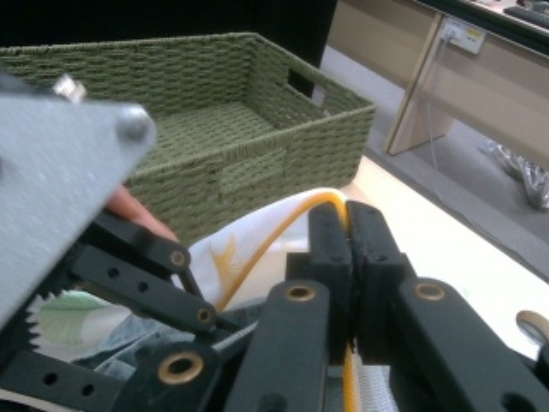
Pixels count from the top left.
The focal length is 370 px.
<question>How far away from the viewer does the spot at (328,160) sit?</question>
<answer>459 millimeters</answer>
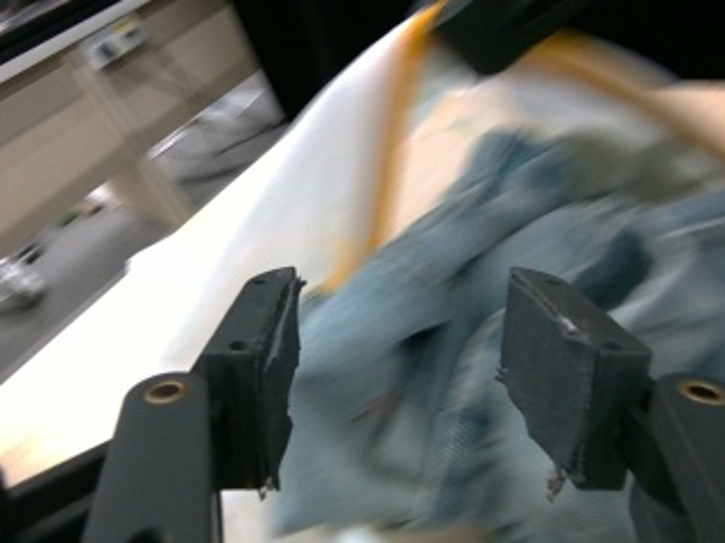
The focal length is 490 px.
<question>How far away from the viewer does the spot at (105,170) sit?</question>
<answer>1525 millimeters</answer>
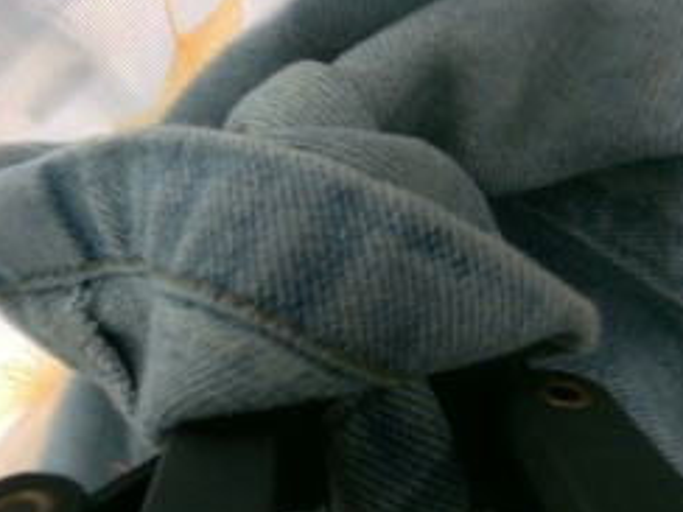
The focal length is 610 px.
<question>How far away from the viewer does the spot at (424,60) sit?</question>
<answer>94 millimeters</answer>
